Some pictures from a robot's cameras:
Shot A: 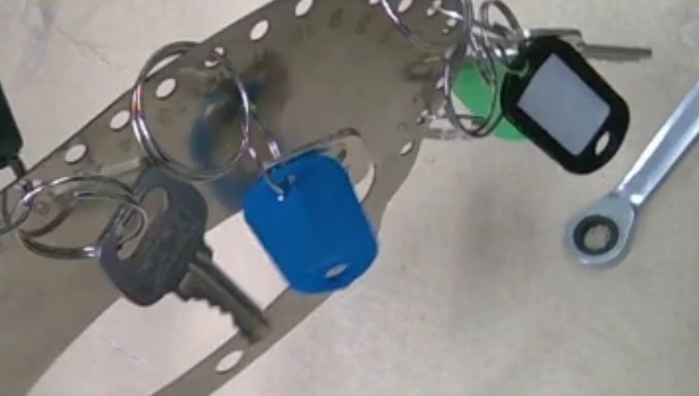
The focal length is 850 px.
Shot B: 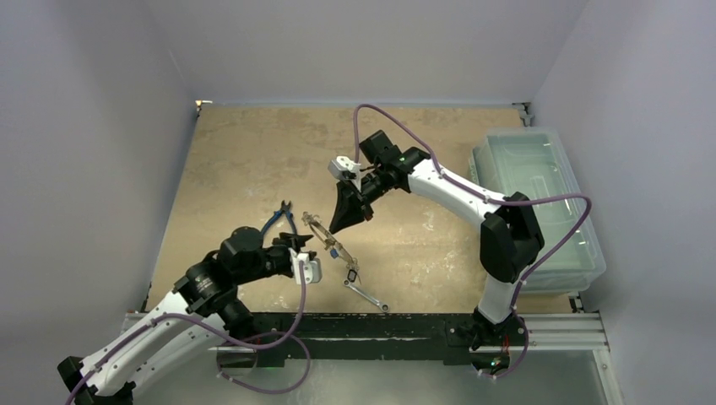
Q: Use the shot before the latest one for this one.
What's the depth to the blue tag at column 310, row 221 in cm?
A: 16.3
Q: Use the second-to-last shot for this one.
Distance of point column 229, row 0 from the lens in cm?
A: 38.2
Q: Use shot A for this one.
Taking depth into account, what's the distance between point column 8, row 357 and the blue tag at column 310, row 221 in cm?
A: 6.4
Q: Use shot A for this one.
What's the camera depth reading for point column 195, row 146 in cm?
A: 14.7
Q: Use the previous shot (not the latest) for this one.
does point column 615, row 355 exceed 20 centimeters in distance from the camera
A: yes
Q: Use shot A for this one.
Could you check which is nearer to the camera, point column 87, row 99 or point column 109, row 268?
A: point column 109, row 268
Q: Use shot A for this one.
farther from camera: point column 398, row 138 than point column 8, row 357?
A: yes
